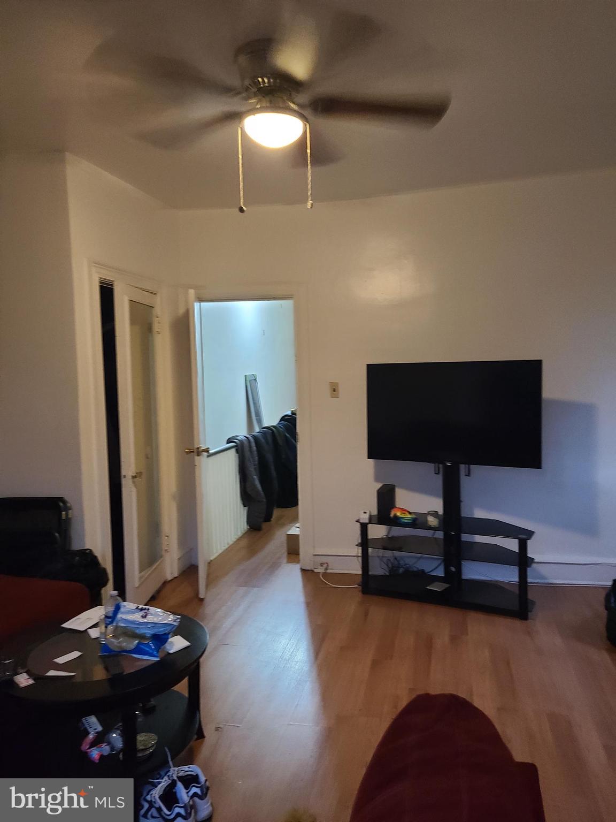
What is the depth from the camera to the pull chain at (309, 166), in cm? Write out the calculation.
Edges: (309, 124), (310, 209)
True size across the view ≈ 32.5 cm
Size in the image = sqrt((310 - 309)^2 + (209 - 124)^2) = 85 px
Focal length ≈ 620 px
Distance = focal length * true size / size in the image = 620 * 32.5 / 85 = 237.1 cm
